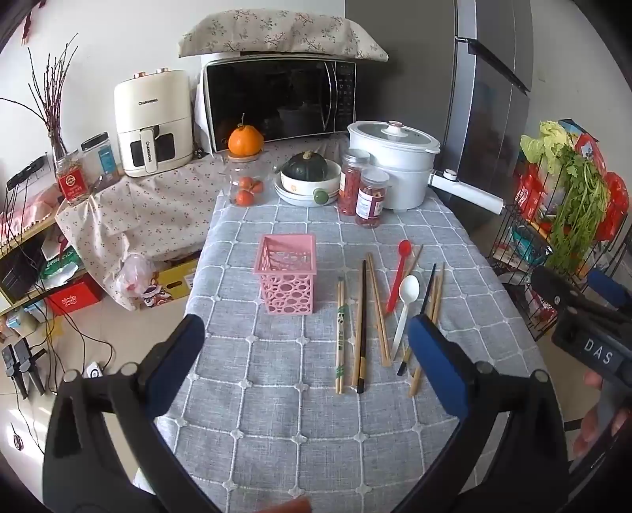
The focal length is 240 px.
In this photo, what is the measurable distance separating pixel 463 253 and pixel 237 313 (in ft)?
1.524

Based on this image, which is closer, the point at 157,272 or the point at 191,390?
the point at 191,390

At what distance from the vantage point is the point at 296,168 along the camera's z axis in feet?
1.782

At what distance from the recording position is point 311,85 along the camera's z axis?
0.572 m

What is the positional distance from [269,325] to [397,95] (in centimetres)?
82.3

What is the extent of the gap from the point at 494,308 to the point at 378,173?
351mm

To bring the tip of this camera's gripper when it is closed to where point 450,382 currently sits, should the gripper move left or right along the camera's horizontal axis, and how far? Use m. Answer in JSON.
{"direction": "right", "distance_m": 0.052}

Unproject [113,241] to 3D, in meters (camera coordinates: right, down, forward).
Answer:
(-0.570, -0.019, 0.557)

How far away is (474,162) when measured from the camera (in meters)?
0.637

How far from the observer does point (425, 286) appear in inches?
15.38

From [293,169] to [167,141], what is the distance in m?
0.358

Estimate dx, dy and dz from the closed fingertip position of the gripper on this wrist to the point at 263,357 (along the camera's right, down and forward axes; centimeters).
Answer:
(-5.5, 11.1, 16.7)

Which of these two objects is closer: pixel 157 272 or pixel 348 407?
pixel 348 407

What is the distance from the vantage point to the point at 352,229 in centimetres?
51.2

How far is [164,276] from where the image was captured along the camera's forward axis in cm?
66.4

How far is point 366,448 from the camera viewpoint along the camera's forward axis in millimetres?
198

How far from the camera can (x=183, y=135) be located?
0.563 metres

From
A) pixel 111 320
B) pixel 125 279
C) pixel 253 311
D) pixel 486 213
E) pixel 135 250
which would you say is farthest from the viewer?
pixel 486 213

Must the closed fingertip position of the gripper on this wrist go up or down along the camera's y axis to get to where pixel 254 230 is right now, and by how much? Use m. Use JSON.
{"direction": "up", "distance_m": 0.073}

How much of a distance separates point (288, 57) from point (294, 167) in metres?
0.319

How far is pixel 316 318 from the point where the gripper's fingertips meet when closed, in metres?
0.229

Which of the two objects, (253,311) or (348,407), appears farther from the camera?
(253,311)

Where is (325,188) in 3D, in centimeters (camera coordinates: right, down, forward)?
(4.4, -13.3, 52.7)

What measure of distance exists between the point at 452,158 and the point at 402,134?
0.792 feet

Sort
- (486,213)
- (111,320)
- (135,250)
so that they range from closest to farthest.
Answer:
(135,250), (111,320), (486,213)

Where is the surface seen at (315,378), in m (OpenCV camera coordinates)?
(0.013, 0.164, 0.275)

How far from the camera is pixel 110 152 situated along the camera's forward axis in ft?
1.559
